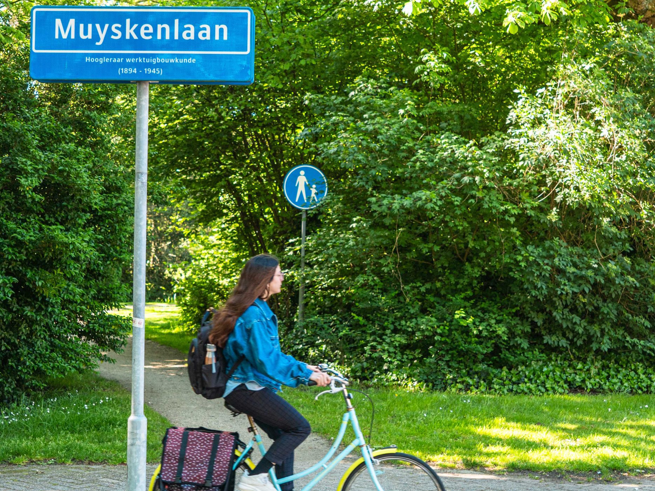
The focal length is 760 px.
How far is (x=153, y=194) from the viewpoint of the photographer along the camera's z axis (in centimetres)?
1042

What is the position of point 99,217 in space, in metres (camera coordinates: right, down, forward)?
(-2.82, -0.35, 9.22)

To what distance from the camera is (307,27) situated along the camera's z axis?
507 inches

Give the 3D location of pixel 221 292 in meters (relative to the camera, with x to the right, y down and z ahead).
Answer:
(-2.29, 1.00, 16.17)

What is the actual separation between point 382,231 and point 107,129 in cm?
400

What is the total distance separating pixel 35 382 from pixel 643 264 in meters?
8.19

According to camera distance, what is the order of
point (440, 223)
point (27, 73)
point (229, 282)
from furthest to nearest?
point (229, 282) → point (440, 223) → point (27, 73)

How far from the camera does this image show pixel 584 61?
35.0 ft

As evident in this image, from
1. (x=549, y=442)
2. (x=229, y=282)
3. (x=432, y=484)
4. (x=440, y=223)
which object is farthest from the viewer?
(x=229, y=282)

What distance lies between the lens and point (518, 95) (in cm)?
1170

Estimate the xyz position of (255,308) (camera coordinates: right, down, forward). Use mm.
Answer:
(-397, 346, 4129)

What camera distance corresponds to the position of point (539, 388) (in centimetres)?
1018

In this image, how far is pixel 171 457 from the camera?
167 inches

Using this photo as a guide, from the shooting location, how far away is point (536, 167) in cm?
1044

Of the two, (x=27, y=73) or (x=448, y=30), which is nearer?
(x=27, y=73)

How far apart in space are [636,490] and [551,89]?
6.33m

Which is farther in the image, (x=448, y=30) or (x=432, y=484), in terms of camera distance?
(x=448, y=30)

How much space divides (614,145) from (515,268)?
205 centimetres

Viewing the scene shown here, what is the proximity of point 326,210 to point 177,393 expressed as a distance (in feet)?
11.5

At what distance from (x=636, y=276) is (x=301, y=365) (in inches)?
318

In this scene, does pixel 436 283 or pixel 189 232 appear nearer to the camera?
pixel 436 283

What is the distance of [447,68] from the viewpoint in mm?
10856

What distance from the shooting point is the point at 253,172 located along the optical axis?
1456 centimetres
